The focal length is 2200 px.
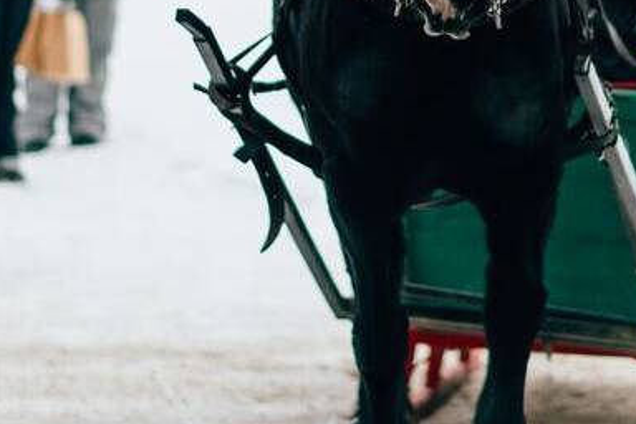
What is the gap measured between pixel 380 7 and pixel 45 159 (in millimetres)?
7515

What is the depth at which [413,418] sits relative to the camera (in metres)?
6.92

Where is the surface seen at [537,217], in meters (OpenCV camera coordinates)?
(0.49, 0.01, 4.93)

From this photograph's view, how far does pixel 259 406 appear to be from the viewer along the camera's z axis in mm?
7336

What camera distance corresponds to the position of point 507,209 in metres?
4.88

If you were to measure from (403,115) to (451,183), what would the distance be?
0.27 metres

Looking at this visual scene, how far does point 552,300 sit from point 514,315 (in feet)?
4.85

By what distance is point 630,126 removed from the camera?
6450 millimetres

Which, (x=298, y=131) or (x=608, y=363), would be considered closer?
(x=608, y=363)

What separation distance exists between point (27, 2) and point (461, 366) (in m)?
4.37

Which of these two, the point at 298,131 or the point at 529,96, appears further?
the point at 298,131

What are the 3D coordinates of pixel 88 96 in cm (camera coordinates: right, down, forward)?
(-127, -64, 1229)

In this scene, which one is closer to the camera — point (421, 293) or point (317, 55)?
point (317, 55)

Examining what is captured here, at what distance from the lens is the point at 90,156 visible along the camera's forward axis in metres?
12.1

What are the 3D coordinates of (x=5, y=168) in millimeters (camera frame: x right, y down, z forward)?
(-1564, -221, 11146)

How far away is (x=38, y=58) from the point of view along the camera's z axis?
11692 mm

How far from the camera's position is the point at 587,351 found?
6.41 meters

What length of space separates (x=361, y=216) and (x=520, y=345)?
1.68 feet

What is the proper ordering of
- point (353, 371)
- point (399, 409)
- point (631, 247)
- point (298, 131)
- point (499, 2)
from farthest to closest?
point (298, 131) → point (353, 371) → point (631, 247) → point (399, 409) → point (499, 2)

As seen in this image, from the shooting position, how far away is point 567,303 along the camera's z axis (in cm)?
645

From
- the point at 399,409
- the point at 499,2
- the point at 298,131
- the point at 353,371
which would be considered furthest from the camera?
the point at 298,131

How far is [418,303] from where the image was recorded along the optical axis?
643cm

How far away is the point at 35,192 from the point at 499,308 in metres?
6.36
